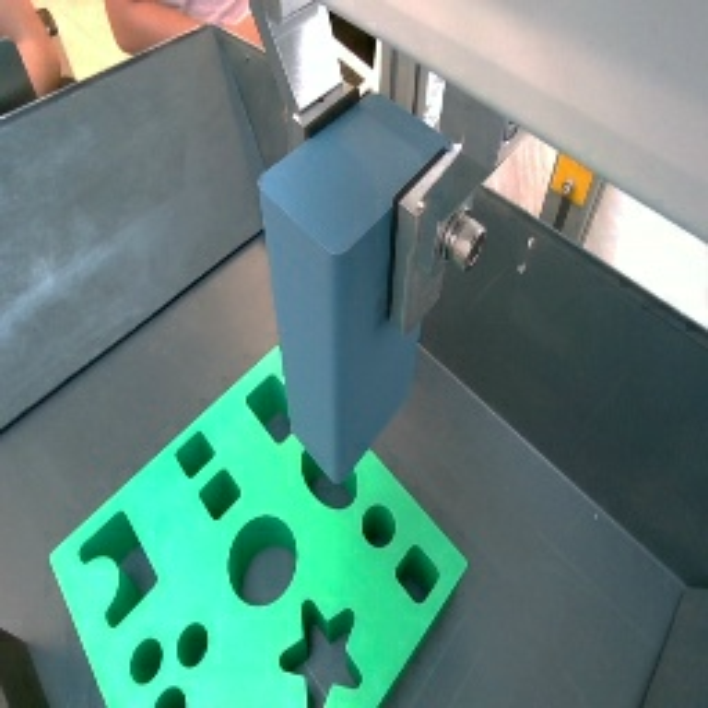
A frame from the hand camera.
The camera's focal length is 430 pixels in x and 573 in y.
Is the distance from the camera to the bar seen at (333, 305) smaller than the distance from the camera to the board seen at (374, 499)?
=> Yes
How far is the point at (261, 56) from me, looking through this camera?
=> Approximately 52.0 cm
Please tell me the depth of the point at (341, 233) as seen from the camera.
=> Approximately 10.8 cm
